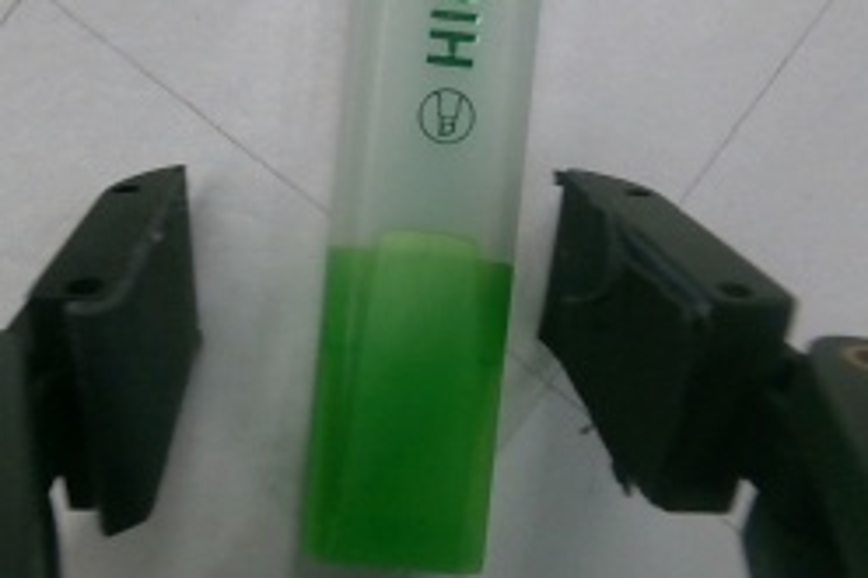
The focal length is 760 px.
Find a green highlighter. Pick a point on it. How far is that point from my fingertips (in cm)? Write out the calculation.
Where the fingertips would meet: at (355, 268), depth ≈ 10.8 cm
Green highlighter: at (428, 187), depth ≈ 9.6 cm
Forward = object depth − fingertip depth = 9.6 − 10.8 = -1.2 cm
Right of the fingertips ≈ 0.9 cm
Down from the fingertips ≈ -1.0 cm
Total distance = √(forward² + right² + down²) = √((-1.2)² + 0.9² + (-1.0)²) = 1.8 cm
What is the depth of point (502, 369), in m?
0.099
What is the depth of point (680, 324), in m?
0.071
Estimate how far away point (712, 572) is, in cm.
10.7
